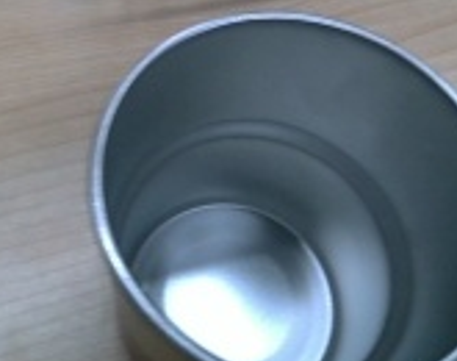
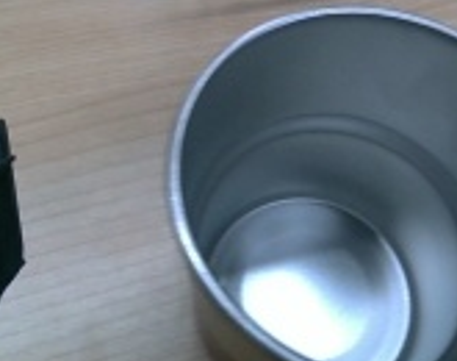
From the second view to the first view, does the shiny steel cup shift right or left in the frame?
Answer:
Left.
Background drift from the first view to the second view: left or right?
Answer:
Right.
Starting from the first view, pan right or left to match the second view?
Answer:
Left.
